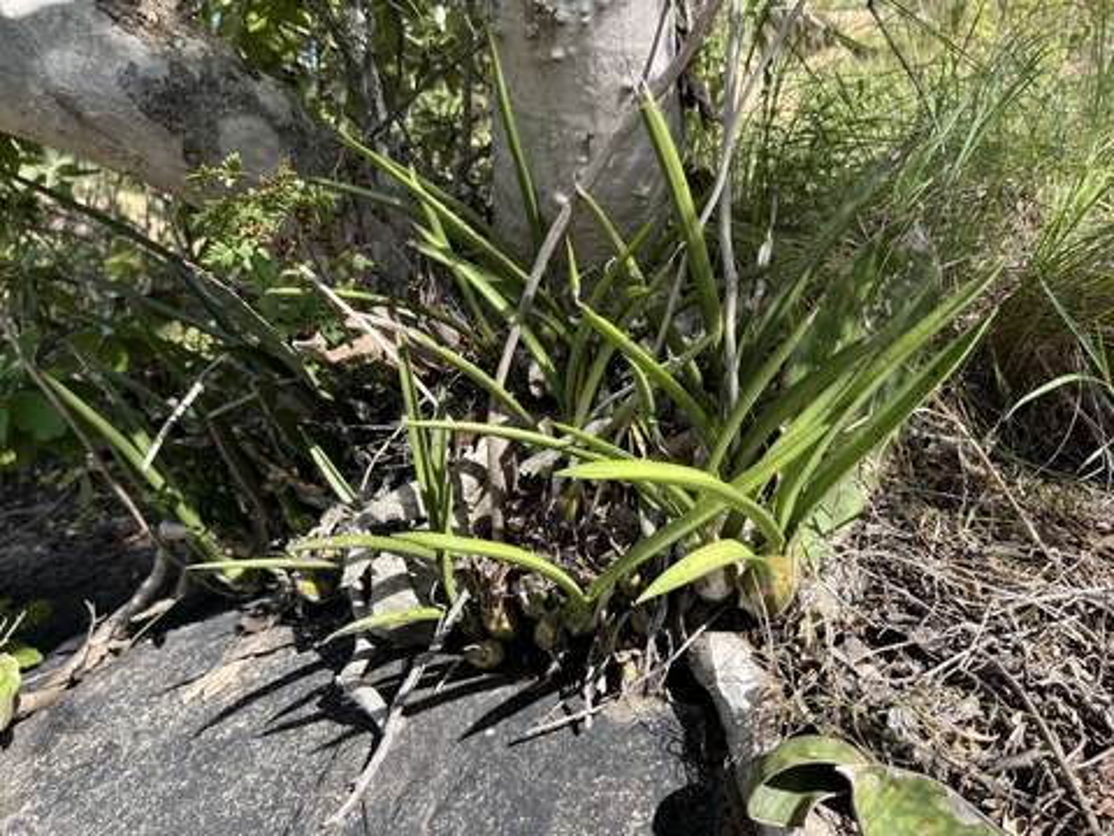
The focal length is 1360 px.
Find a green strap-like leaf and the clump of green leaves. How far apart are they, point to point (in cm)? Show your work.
Green strap-like leaf: at (685, 217), depth ≈ 116.9 cm
Clump of green leaves: at (676, 391), depth ≈ 113.4 cm
Gap across the image ≈ 15.1 cm
Depth gap = 116.9 − 113.4 = 3.5 cm
Straight-line distance = √(gap across the image² + depth gap²) = √(15.1² + 3.5²) = 15.5 cm
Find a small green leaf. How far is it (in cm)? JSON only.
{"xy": [799, 779], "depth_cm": 102.9}
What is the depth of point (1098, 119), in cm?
141.3
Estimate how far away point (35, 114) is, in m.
1.44
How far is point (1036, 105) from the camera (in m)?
1.53
